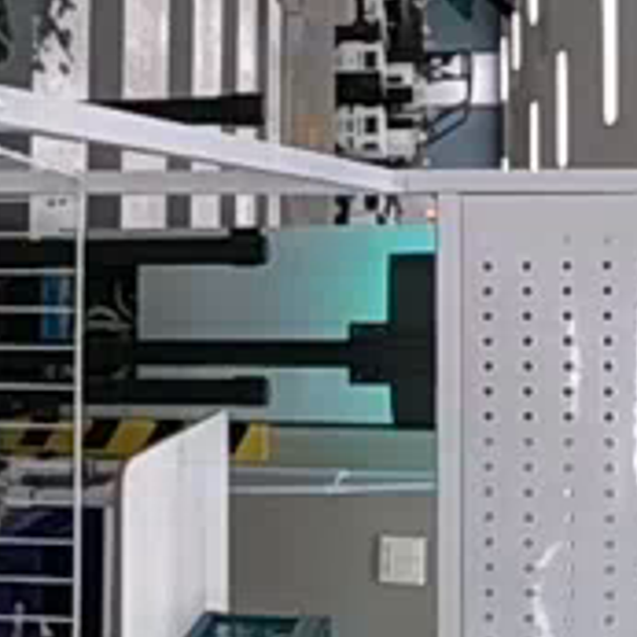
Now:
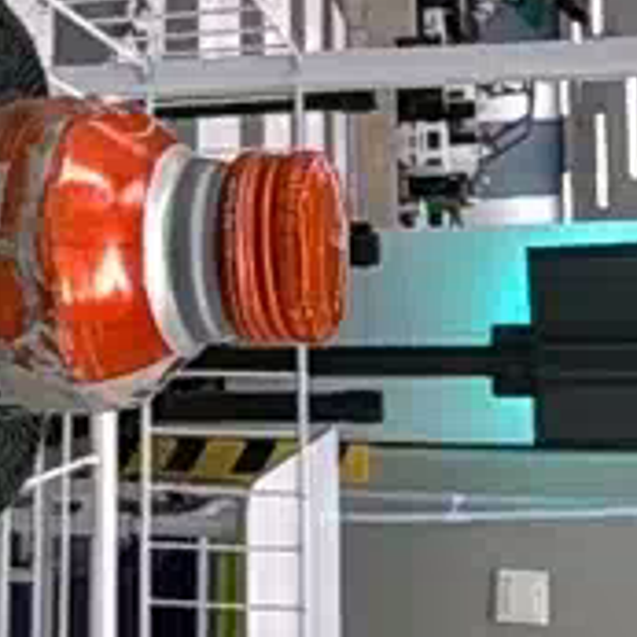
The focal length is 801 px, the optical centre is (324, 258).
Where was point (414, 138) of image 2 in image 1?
[351, 122]
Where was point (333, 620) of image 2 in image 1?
[219, 579]
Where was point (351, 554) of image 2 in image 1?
[241, 522]
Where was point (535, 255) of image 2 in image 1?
[395, 260]
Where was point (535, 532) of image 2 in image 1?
[411, 502]
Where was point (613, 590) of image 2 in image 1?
hidden
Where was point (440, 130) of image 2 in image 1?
[377, 115]
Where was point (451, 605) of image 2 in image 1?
[338, 568]
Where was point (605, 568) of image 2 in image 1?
hidden
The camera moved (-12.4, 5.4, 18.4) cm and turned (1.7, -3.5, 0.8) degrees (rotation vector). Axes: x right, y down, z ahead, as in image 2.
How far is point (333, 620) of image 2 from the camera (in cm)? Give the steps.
Match in image 1: (219, 579)
Lens distortion: small
Corrected for the turn = (219, 579) rotated by (-1.7, 3.5, -0.8) degrees = (272, 606)
Disparity in x = 272 − 333 = -61 px
Pixels from centre = 272 − 324 = -52 px
Depth = (focal length × move right − pixels from centre × move ahead) ÷ disparity = (801 × (-12.4) − (-52) × 18.4) ÷ (-61) = (-9932.4 − (-956.8)) ÷ (-61) = -8975.6 ÷ (-61) = 147.1 cm
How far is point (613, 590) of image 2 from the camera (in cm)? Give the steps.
Match in image 1: hidden, so can't triangulate
Depth by eye ≈ 182.8 cm
